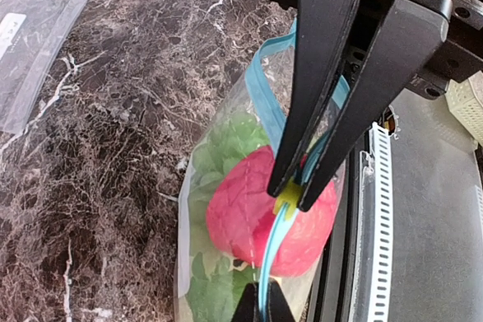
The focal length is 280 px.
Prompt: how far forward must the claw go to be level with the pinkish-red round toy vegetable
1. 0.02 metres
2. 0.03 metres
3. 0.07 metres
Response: 2. 0.03 metres

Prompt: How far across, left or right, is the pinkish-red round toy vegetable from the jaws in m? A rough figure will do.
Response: left: 0.01 metres

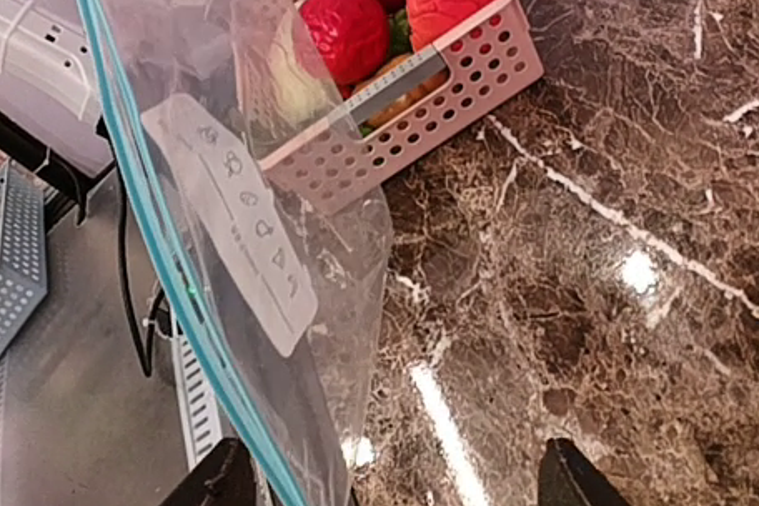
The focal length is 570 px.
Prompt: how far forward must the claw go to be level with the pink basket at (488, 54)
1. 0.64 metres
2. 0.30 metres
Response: 2. 0.30 metres

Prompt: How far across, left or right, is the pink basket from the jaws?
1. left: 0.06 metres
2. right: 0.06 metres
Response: 2. right: 0.06 metres

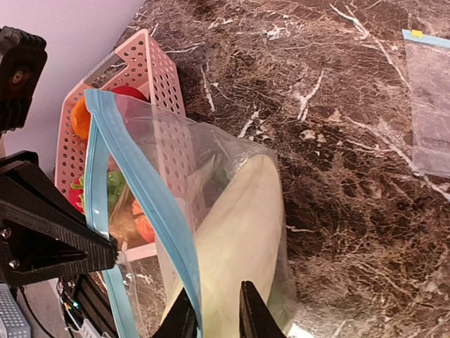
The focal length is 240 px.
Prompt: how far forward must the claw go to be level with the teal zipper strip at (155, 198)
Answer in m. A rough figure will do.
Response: 0.02 metres

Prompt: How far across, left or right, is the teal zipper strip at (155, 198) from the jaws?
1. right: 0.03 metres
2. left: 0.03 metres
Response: 2. left: 0.03 metres

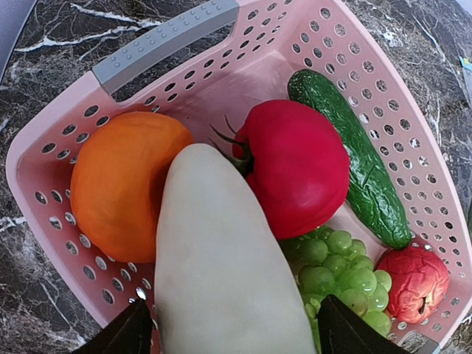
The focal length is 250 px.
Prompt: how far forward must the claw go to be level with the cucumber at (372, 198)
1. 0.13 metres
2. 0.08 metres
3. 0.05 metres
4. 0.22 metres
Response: 2. 0.08 metres

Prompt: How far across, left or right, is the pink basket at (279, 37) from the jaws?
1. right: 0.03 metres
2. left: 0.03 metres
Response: 1. right: 0.03 metres

